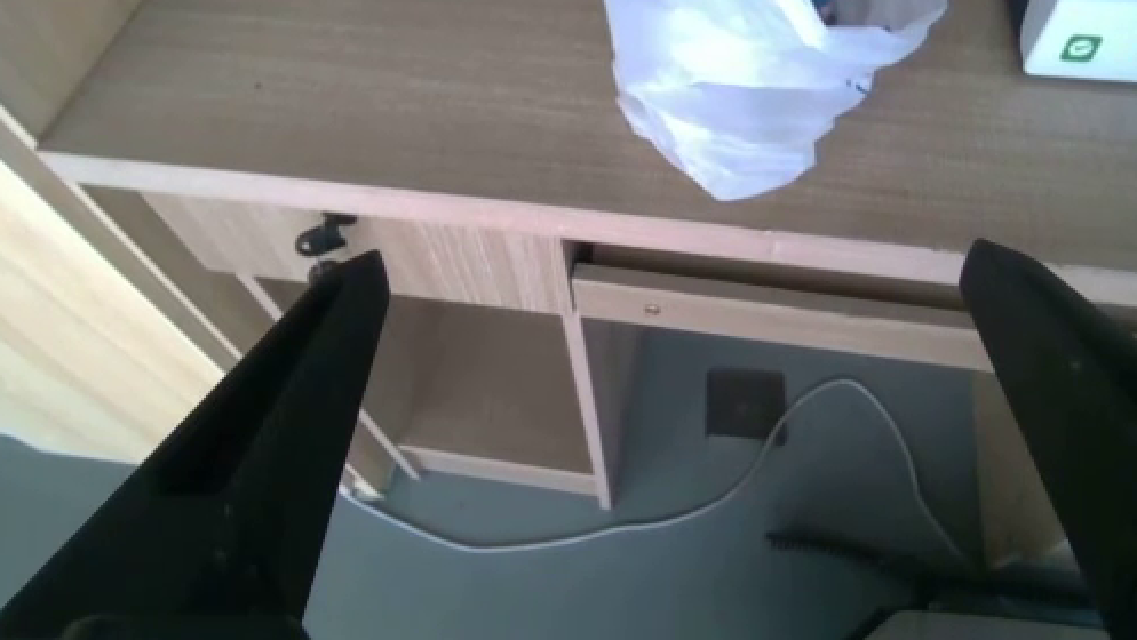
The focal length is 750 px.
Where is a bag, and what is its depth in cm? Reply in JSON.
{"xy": [742, 76], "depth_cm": 33.4}
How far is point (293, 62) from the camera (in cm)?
47.4
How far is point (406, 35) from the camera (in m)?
0.483
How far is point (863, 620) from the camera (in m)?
0.943
